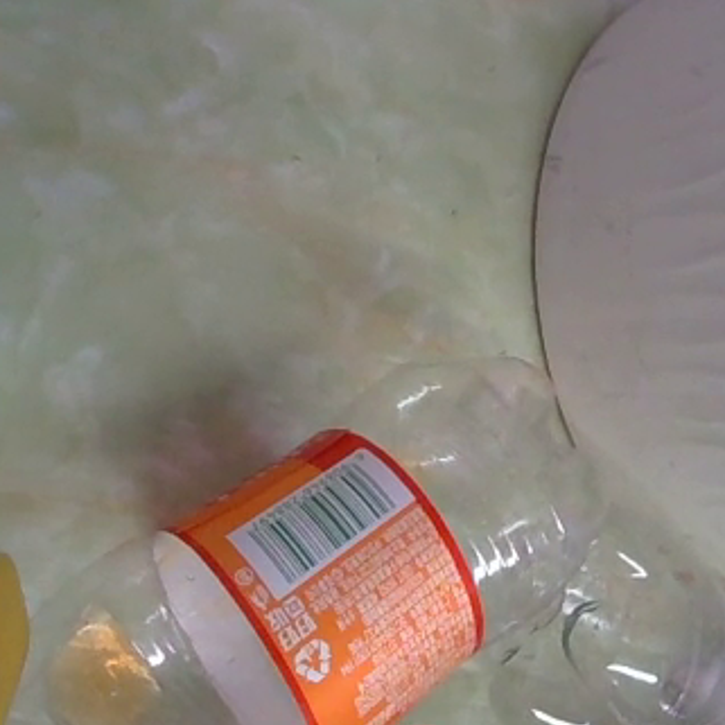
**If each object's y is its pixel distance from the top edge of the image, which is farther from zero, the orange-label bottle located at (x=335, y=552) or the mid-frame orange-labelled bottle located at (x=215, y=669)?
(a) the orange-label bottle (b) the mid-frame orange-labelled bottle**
b

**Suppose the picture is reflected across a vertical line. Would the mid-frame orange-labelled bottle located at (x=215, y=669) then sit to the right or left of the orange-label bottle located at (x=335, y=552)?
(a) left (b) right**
b

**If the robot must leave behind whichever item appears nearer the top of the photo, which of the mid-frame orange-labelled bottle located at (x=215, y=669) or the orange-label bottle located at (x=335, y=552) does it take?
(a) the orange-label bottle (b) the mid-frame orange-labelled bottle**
b

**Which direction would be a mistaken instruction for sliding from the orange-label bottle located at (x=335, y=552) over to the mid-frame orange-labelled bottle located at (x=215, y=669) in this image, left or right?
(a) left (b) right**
b

